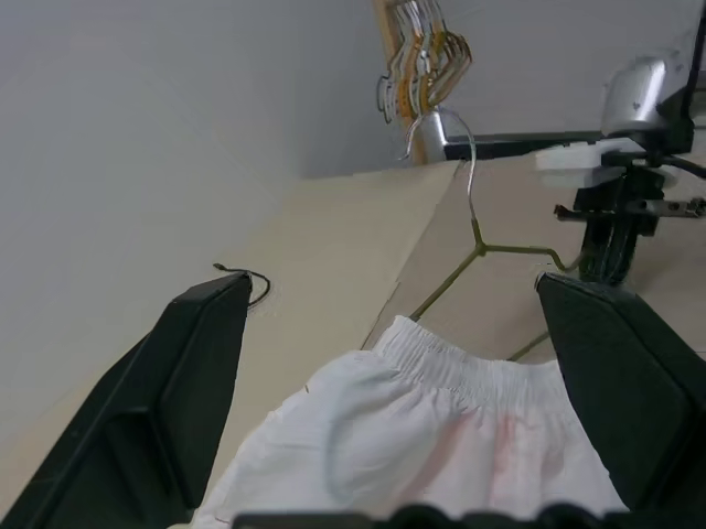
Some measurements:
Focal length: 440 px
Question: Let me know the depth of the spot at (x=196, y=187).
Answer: 74.5 centimetres

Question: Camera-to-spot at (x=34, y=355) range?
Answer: 53.1 centimetres

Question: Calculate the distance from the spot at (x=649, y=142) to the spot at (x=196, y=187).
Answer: 64.9 centimetres

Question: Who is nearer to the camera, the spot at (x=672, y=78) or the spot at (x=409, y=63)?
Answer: The spot at (x=672, y=78)

